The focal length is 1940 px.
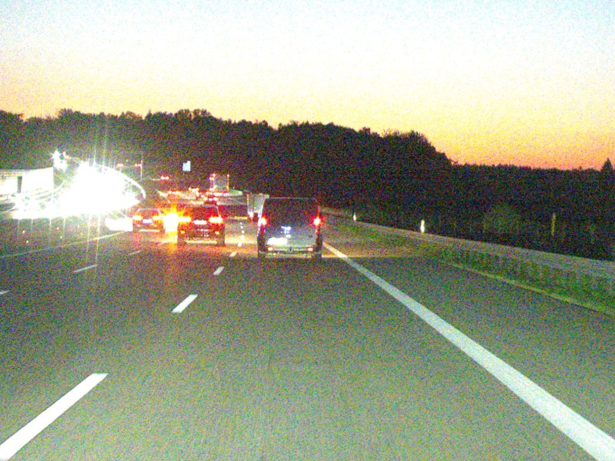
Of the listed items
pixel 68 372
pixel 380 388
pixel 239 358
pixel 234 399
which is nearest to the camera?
pixel 234 399

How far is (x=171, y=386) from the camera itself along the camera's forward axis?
1708 cm

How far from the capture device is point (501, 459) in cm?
1234

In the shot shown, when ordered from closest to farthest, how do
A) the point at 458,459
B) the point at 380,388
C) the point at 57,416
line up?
1. the point at 458,459
2. the point at 57,416
3. the point at 380,388

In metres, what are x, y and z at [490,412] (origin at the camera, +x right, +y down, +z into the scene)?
(1.44, 1.42, 15.17)

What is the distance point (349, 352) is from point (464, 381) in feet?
12.1

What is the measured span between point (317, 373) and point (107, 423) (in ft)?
16.4

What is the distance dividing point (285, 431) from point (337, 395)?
113 inches

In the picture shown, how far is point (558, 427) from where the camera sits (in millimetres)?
14234

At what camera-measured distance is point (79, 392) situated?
1622 cm

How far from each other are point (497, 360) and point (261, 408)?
18.9ft

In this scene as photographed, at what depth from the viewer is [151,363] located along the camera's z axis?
1953 cm

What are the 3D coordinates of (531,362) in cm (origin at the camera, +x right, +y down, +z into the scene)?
(237, 139, 2045)

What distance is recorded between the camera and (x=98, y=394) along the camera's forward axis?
16.3m

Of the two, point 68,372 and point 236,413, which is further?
point 68,372

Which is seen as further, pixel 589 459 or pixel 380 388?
pixel 380 388

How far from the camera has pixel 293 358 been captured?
20.5 metres

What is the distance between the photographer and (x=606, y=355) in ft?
71.1

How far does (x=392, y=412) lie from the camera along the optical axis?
1500 centimetres

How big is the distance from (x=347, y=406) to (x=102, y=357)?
5.35 meters

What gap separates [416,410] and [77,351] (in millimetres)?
6688

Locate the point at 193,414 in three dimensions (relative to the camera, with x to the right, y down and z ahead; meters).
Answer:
(-0.87, 1.39, 14.78)

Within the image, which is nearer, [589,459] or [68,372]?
[589,459]
